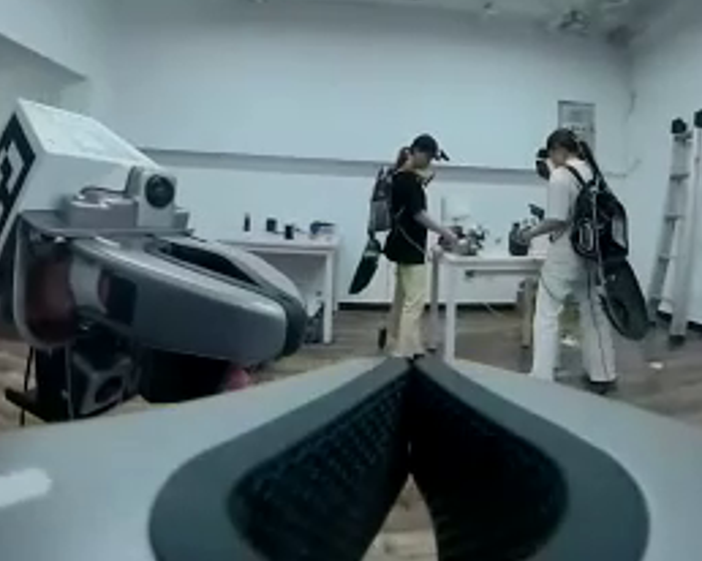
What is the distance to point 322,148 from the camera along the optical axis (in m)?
3.683

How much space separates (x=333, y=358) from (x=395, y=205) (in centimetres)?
110.3

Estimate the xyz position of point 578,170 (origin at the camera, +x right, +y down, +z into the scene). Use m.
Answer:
(1.238, -0.557, 1.985)

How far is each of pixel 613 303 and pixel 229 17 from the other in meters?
4.003

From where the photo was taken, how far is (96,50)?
3.435 meters

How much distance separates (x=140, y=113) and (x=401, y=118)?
2.560m

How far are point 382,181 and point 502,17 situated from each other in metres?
2.374

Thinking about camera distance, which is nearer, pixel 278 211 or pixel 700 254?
pixel 700 254

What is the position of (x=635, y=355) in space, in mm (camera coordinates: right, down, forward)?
(1984, 641, 2619)

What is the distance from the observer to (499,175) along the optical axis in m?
3.678

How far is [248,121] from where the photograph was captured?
3.653 meters

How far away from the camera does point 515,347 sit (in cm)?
307.5

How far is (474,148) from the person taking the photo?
3621 millimetres

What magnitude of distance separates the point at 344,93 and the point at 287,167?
2.866ft

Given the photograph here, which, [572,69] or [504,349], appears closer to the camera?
[504,349]

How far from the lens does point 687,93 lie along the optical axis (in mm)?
2619

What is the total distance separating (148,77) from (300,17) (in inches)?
63.90

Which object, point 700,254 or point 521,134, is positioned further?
point 521,134

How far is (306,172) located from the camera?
377.4 centimetres

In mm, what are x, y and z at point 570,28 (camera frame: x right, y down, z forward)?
(2200, -2464, 3255)

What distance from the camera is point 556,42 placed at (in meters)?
3.356
